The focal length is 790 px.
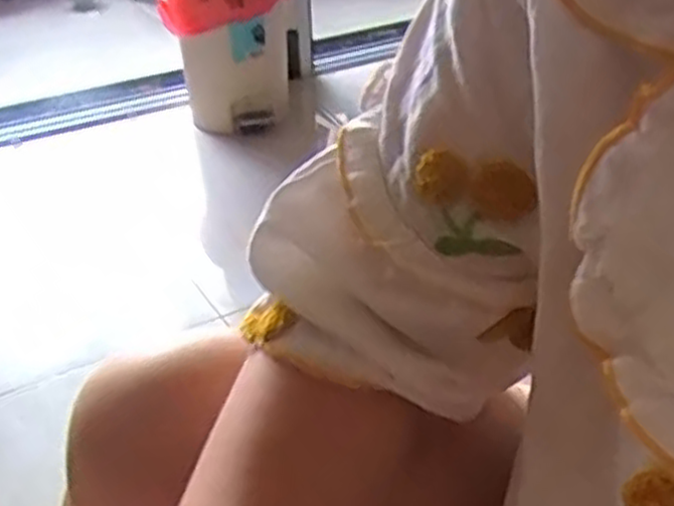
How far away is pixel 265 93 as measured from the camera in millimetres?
1534

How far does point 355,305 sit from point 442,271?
36 millimetres

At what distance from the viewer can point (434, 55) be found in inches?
11.09

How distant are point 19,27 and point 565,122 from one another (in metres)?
2.01

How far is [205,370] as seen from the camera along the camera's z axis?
0.35 metres

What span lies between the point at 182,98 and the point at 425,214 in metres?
1.49

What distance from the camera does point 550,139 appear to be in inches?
9.61

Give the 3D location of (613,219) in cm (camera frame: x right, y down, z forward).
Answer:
(7.8, -0.9, 22.5)

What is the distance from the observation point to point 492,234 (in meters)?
0.28

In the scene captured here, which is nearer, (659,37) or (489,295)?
(659,37)

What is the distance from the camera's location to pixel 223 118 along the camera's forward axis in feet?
5.18

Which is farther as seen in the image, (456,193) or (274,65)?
(274,65)

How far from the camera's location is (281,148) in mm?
1611

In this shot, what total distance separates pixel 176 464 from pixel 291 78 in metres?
1.37

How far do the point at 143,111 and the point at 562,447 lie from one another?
1.53 metres

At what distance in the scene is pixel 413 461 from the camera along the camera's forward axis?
1.075 feet

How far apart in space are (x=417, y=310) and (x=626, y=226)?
99 millimetres

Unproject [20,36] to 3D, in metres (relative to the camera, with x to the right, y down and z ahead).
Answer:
(-0.793, -0.542, 1.971)

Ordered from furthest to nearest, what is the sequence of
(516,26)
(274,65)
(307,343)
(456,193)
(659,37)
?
1. (274,65)
2. (307,343)
3. (456,193)
4. (516,26)
5. (659,37)

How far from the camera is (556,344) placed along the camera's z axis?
0.28m

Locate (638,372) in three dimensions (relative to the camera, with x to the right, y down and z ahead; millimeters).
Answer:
(87, 35, 230)

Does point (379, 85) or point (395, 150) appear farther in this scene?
point (379, 85)

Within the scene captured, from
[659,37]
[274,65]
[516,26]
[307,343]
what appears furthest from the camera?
[274,65]
